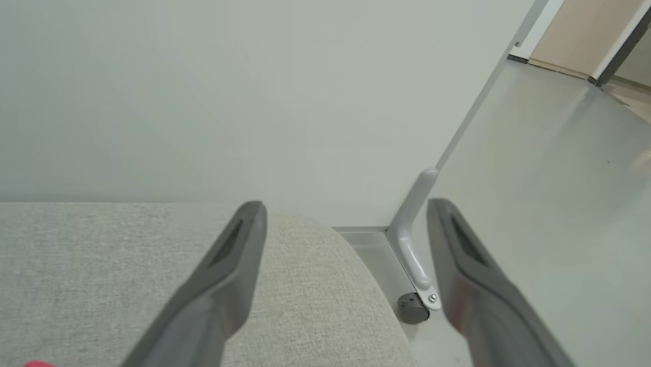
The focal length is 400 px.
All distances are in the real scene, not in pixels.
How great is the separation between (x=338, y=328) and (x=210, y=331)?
23.4cm

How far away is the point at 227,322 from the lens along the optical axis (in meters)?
0.083

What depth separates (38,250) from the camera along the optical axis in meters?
0.254

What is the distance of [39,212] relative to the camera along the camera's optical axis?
0.283 m

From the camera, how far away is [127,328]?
0.229 m

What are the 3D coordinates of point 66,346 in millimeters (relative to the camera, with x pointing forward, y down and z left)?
(210, 85, 135)

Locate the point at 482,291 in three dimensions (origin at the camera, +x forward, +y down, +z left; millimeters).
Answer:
(79, 21, -31)

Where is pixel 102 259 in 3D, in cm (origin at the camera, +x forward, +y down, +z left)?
(26.7, 5.0, 14.7)

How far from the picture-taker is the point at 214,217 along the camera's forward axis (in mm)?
344

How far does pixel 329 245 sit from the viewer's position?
37.9 cm

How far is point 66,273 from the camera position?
24.8 centimetres

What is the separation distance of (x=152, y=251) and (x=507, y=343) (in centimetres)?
26.7

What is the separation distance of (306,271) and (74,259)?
6.54 inches

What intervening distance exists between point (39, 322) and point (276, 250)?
0.565 feet

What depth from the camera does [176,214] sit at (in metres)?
0.330

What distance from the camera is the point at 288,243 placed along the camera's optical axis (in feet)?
1.184

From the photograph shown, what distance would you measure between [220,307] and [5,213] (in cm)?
27.2
